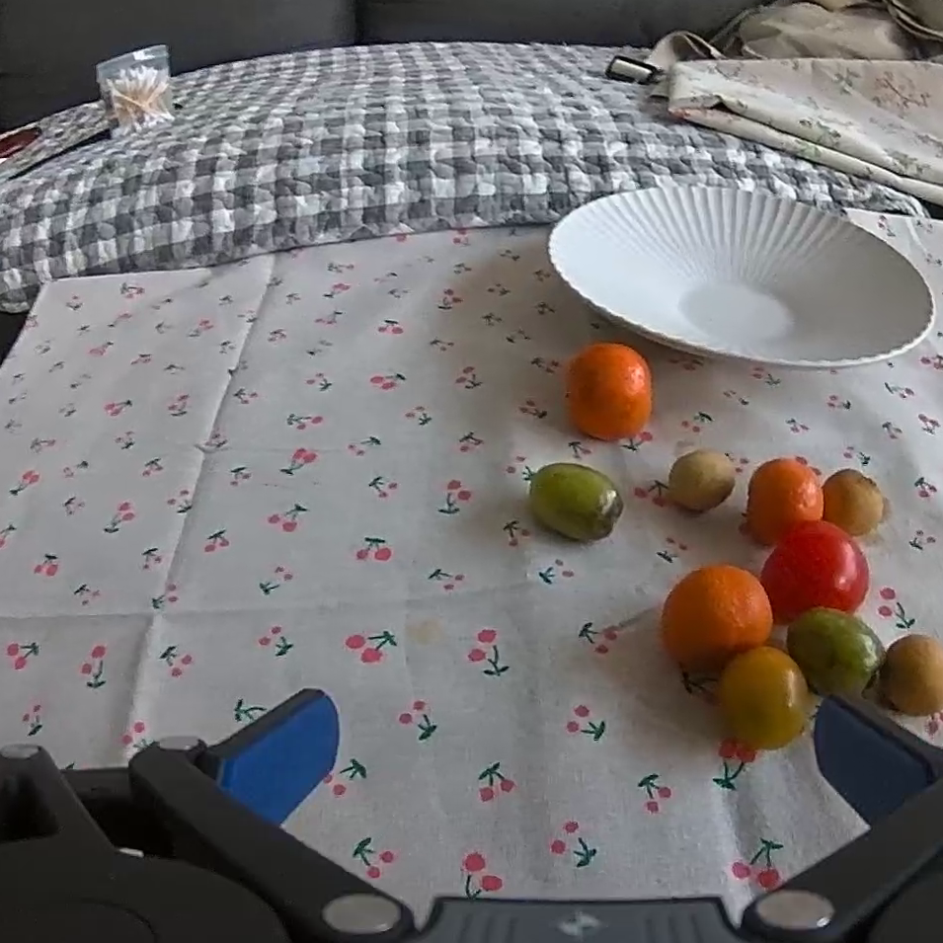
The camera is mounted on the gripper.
To centre the empty white ribbed bowl seen at x=741, y=276 by extending the frame, which side should I extend, left or right? Return JSON.
Answer: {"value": "right"}
Is the strip of image to the left of the empty white ribbed bowl seen at x=741, y=276 narrower than the strip to its right? Return JSON.
Answer: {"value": "no"}
